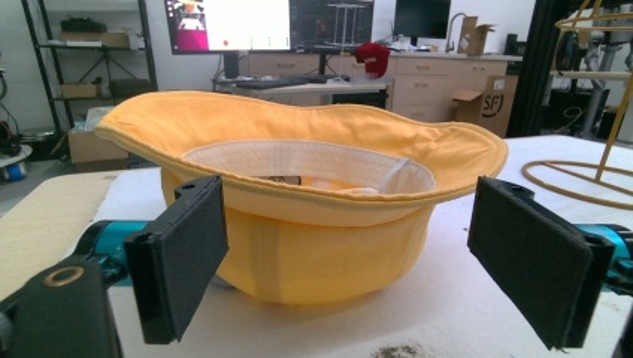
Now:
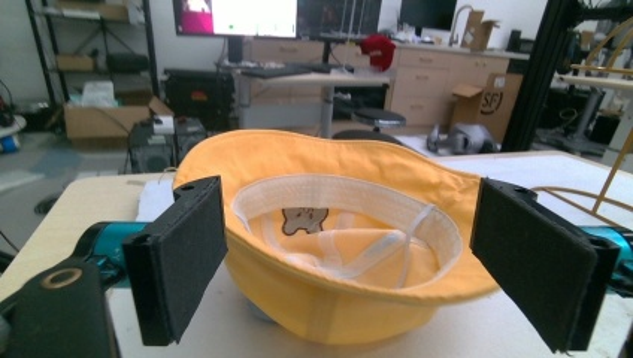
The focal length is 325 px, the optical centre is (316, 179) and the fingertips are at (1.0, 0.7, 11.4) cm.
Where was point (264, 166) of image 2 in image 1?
[225, 130]
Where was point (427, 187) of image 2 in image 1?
[402, 142]
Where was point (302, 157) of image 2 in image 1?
[268, 123]
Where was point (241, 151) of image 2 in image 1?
[196, 111]
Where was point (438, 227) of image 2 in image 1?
[414, 180]
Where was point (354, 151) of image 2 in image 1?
[325, 116]
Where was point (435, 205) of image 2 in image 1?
[410, 158]
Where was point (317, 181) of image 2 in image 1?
[285, 146]
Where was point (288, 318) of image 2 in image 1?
[235, 271]
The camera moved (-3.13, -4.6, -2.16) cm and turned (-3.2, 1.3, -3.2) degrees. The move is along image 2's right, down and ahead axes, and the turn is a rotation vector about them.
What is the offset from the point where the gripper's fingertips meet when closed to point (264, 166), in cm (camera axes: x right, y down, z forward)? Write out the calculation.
Match in image 1: (225, 130)
Lens distortion: small
Corrected for the turn = (225, 130) rotated by (3.2, -1.3, 3.2) degrees = (219, 106)
Parallax in y = 106 - 166 = -60 px
Pixels from centre = 106 - 179 = -73 px
Depth = (focal length × move down - pixels from centre × move ahead) / parallax = (325 × (-4.6) - (-73) × (-2.16)) / (-60) = (-1495 - 157.68) / (-60) = -1652.68 / (-60) = 27.5 cm
Right of the camera = (x - centre x) × depth / focal length = (264 - 316) × 27.5 / 325 = -4.4 cm
Down from the camera = (y - centre y) × depth / focal length = (166 - 179) × 27.5 / 325 = -1.1 cm
Offset = (right, down, depth) - fingertips = (-4.4, -1.1, 27.5) - (1.0, 0.7, 11.4) = (-5.4, -1.8, 16.1) cm
Between the fingers? no
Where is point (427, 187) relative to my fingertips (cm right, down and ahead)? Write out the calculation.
Match in image 1: (402, 142)
Lens distortion: small
Corrected for the turn = (402, 142) rotated by (3.2, -1.3, 3.2) degrees = (397, 128)
Parallax in y = 128 - 187 = -59 px
Pixels from centre = 128 - 179 = -51 px
Depth = (focal length × move down - pixels from centre × move ahead) / parallax = (325 × (-4.6) - (-51) × (-2.16)) / (-59) = (-1495 - 110.16) / (-59) = -1605.16 / (-59) = 27.2 cm
Right of the camera = (x - centre x) × depth / focal length = (427 - 316) × 27.2 / 325 = 9.3 cm
Down from the camera = (y - centre y) × depth / focal length = (187 - 179) × 27.2 / 325 = 0.7 cm
Offset = (right, down, depth) - fingertips = (9.3, 0.7, 27.2) - (1.0, 0.7, 11.4) = (8.3, 0.0, 15.8) cm
Between the fingers? no
